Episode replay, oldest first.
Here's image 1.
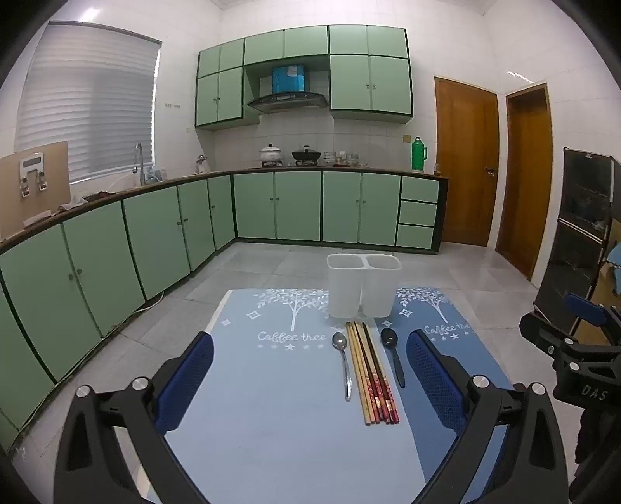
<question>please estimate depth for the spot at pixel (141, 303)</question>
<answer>1.25 metres.</answer>
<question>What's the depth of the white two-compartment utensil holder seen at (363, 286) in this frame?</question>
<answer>0.47 metres.</answer>
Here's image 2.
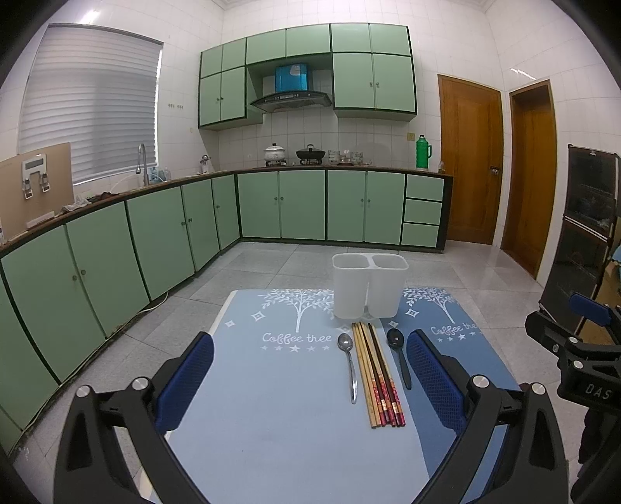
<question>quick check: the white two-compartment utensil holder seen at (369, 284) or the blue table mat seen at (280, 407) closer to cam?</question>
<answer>The blue table mat.</answer>
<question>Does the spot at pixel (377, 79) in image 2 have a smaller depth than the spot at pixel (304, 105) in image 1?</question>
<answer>Yep.</answer>
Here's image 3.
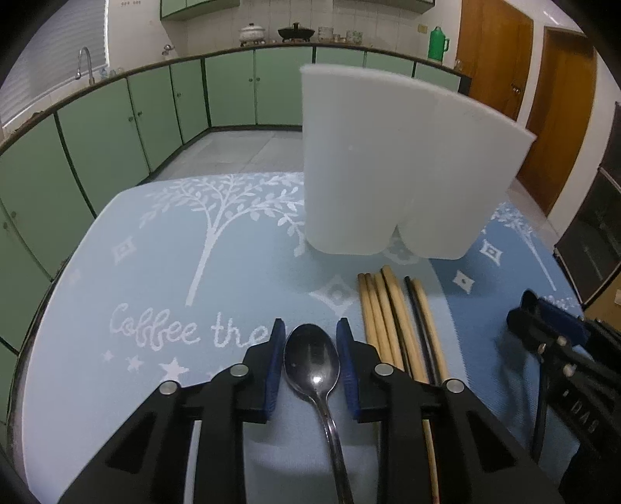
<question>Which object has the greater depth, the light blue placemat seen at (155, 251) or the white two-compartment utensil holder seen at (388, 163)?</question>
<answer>The light blue placemat.</answer>
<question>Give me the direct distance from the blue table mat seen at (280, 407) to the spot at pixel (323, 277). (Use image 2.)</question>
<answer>1.47 metres.</answer>
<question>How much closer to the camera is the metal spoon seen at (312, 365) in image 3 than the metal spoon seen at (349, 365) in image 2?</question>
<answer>0.27 metres.</answer>
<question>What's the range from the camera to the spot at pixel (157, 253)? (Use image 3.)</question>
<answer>0.16 metres.</answer>
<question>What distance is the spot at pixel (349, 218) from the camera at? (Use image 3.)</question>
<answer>0.14 metres.</answer>
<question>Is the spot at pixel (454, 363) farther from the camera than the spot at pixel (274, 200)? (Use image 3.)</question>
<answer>Nope.</answer>
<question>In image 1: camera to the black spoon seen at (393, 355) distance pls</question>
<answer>0.39 metres.</answer>
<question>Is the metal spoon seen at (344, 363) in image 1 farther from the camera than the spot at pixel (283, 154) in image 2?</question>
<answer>Nope.</answer>
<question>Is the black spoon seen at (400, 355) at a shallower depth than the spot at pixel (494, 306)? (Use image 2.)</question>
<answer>Yep.</answer>
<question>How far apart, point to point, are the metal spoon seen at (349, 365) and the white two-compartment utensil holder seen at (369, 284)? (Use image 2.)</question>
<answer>0.16 metres.</answer>
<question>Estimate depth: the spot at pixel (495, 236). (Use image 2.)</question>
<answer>2.38 metres.</answer>
